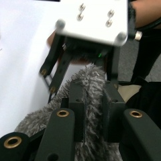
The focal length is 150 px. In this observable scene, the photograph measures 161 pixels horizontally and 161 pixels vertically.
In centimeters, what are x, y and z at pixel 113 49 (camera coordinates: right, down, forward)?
(3.7, -3.4, 16.2)

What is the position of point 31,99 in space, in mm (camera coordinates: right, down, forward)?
(-96, 36, 285)

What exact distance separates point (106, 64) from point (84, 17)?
0.077 m

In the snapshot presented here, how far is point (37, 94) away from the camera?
29.1cm

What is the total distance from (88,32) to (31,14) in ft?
1.197

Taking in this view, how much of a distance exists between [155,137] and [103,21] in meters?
0.093

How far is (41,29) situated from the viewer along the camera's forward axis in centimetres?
38.7

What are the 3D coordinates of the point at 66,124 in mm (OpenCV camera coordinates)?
(-6, 19, 64)

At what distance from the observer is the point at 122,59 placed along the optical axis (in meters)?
1.253

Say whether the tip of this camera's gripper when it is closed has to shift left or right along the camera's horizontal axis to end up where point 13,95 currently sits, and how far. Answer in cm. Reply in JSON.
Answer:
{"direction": "left", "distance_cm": 14.0}

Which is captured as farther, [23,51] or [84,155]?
[23,51]

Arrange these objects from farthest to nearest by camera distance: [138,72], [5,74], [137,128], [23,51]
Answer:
[138,72] > [23,51] > [5,74] > [137,128]

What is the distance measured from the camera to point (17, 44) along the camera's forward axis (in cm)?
35.3

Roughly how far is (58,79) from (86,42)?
1.99 inches

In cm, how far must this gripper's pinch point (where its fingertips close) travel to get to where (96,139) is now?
3.9

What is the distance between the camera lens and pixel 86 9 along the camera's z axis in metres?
0.116

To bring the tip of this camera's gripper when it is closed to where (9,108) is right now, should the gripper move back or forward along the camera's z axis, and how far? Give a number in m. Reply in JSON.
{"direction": "forward", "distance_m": 0.157}

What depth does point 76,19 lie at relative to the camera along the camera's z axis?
11.7 centimetres

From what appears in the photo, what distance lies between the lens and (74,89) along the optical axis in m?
0.094

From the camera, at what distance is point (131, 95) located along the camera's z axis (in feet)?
1.416

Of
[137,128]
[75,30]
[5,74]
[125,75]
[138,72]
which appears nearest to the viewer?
[137,128]

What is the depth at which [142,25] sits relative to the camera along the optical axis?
0.993 ft

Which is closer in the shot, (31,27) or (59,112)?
(59,112)

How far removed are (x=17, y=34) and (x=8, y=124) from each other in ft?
0.756

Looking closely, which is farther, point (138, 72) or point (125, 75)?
point (125, 75)

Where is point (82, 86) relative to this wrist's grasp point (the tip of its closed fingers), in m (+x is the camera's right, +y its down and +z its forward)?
(-0.006, -0.003, -0.014)

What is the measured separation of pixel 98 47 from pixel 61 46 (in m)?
0.045
